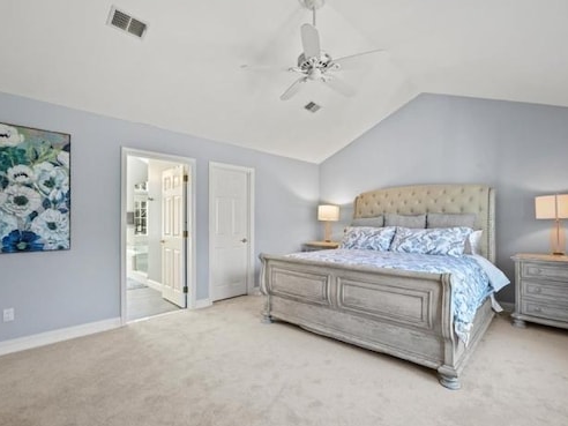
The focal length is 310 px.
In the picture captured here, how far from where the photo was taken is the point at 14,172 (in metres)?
2.99

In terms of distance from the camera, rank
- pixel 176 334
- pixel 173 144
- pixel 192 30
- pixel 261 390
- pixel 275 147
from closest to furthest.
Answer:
pixel 261 390 → pixel 192 30 → pixel 176 334 → pixel 173 144 → pixel 275 147

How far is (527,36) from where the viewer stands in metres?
2.46

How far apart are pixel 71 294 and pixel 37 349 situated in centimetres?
55

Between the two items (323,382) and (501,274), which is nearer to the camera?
(323,382)

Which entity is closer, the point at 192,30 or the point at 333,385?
the point at 333,385

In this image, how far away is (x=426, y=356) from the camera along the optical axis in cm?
249

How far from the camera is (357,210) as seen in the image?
18.1ft

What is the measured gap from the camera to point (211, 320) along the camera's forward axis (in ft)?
12.7

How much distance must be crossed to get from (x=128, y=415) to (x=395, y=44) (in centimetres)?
390

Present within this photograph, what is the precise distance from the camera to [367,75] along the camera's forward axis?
13.3 ft

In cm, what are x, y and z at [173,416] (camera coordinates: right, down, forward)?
(-70, 130, 198)

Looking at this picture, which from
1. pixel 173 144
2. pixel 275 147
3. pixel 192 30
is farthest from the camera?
pixel 275 147

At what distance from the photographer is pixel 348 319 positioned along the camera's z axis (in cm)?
302

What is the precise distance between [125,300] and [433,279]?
132 inches

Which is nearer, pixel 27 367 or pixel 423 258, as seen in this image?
pixel 27 367

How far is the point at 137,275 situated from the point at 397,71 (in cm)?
622

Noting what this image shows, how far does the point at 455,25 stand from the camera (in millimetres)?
2611

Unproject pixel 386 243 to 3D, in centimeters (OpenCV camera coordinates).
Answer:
(138, 41, 418)

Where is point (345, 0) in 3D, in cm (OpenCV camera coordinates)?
(52, -178, 264)

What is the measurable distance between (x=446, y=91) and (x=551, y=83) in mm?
1380

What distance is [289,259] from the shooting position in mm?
3534

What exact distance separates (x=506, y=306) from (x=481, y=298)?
1.53m
